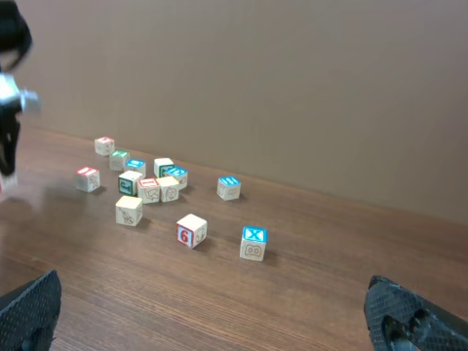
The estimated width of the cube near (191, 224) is 4 cm.
